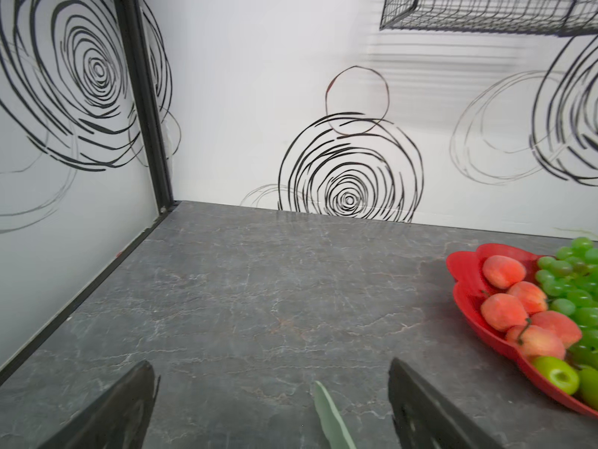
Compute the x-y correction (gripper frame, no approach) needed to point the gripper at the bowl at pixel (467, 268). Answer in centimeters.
27.6 cm right, 12.0 cm down
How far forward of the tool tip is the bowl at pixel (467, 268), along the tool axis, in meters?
0.227 m
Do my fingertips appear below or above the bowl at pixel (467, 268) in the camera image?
below
